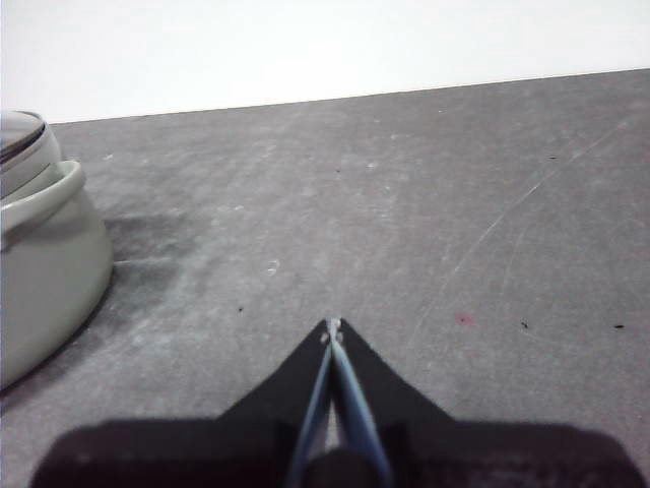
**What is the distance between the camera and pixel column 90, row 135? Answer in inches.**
30.9 inches

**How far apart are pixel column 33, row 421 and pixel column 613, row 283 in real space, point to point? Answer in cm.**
37.7 centimeters

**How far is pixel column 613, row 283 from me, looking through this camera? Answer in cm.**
30.3 centimeters

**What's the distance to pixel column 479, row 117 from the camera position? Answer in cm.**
58.9 centimeters

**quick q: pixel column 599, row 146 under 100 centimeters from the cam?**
yes

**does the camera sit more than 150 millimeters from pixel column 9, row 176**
yes

